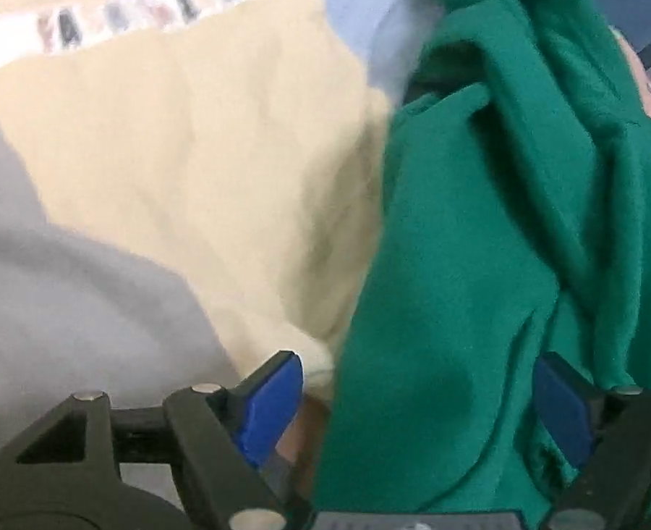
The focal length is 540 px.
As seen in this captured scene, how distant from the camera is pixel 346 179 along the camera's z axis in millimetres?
302

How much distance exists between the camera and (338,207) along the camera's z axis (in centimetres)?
29.2

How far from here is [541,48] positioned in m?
0.380

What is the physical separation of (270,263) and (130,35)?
14.6 cm

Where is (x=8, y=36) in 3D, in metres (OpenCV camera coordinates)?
(-0.160, -0.106, 0.214)

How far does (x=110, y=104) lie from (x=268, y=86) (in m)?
0.099

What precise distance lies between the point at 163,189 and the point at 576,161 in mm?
247

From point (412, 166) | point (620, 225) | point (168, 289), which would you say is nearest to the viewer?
point (168, 289)

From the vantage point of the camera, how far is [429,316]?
0.205 m

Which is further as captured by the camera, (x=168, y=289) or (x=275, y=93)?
(x=275, y=93)

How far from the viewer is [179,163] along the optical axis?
247 millimetres

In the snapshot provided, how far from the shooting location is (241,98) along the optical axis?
286 millimetres

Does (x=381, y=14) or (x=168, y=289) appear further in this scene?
(x=381, y=14)

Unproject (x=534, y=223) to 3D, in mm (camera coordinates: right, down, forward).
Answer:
(131, -26, 324)

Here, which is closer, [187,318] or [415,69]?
[187,318]

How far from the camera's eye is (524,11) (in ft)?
1.289

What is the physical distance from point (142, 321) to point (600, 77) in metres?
0.358

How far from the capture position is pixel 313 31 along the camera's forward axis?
34.1 centimetres

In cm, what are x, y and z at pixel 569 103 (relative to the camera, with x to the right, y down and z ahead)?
(17.5, -11.9, 35.4)

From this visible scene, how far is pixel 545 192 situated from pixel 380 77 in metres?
0.141

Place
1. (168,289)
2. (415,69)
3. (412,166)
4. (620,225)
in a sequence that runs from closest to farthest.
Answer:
(168,289) → (412,166) → (620,225) → (415,69)

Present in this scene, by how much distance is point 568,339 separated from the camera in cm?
28.0

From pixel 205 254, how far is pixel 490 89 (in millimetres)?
195
